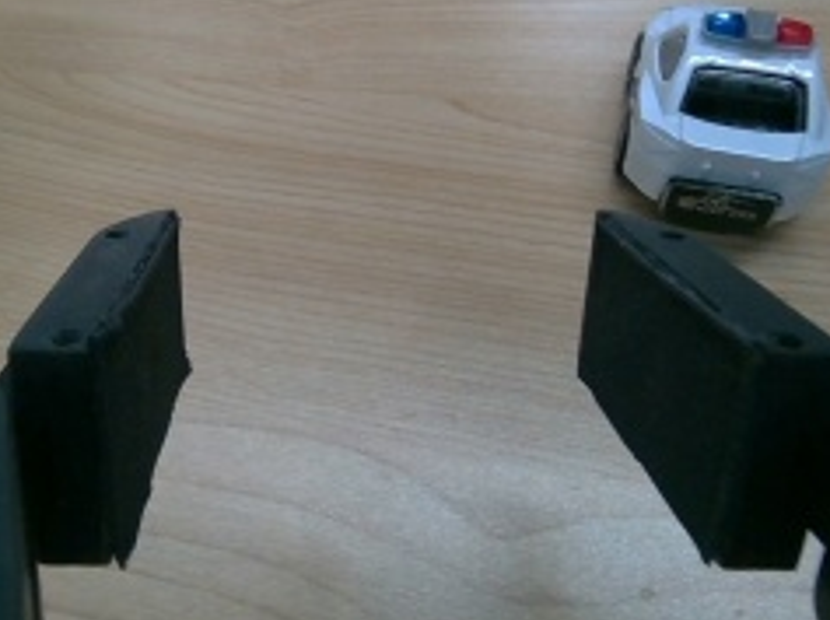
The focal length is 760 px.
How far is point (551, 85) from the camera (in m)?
0.206
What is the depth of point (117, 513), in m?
0.073
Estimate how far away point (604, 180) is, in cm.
18.6
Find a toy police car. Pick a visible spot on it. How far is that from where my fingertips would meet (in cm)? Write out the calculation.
Where the fingertips would meet: at (377, 267), depth ≈ 11.2 cm
Toy police car: at (730, 141), depth ≈ 15.4 cm
Ahead = object depth - fingertip depth = 15.4 - 11.2 = 4.2 cm
Right of the fingertips ≈ 7.5 cm
Down from the fingertips ≈ -2.3 cm
Straight-line distance = √(ahead² + right² + down²) = √(4.2² + 7.5² + (-2.3)²) = 8.9 cm
